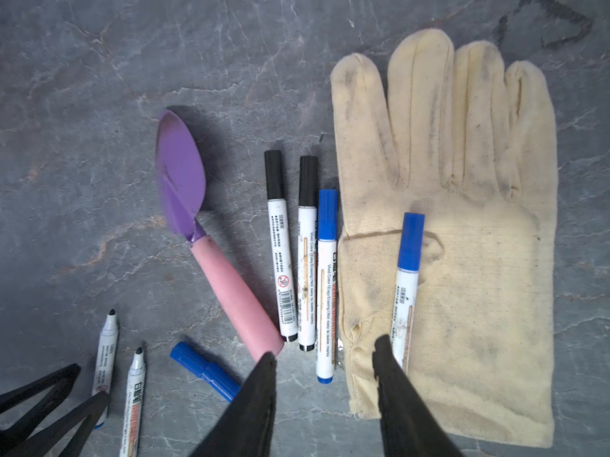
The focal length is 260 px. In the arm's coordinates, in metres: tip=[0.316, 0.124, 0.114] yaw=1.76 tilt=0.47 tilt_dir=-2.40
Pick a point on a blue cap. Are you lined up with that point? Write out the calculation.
Blue cap: pixel (412, 234)
Going straight down, the gripper lands at: (356, 286)
Gap right in the picture ≈ 0.036 m
Gap up in the picture ≈ 0.038 m
Picture right, in the arm's axes = (cos(yaw), sin(yaw)) = (cos(1.76), sin(1.76)) = (-0.188, 0.982)
Picture up, in the arm's axes = (-sin(yaw), cos(yaw)) = (-0.982, -0.188)
Move = gap right · picture right + gap up · picture up = 0.036 · (-0.188, 0.982) + 0.038 · (-0.982, -0.188) = (-0.044, 0.028) m
New position = tip + move = (0.316, 0.124) + (-0.044, 0.028) = (0.272, 0.152) m
Distance to move = √((-0.044)² + 0.028²) = 0.052 m
Lined up (within 0.02 m)? 0.052 ≥ 0.02, so no
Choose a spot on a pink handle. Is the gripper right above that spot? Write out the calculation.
Pink handle: pixel (257, 330)
Going straight down, the gripper lands at: (356, 286)
Gap right in the picture ≈ -0.072 m
Gap up in the picture ≈ -0.033 m
Picture right, in the arm's axes = (cos(yaw), sin(yaw)) = (cos(1.76), sin(1.76)) = (-0.188, 0.982)
Picture up, in the arm's axes = (-sin(yaw), cos(yaw)) = (-0.982, -0.188)
Move = gap right · picture right + gap up · picture up = -0.072 · (-0.188, 0.982) + (-0.033) · (-0.982, -0.188) = (0.046, -0.064) m
New position = tip + move = (0.316, 0.124) + (0.046, -0.064) = (0.362, 0.060) m
Distance to move = √(0.046² + (-0.064)²) = 0.079 m
Lined up (within 0.02 m)? 0.079 ≥ 0.02, so no
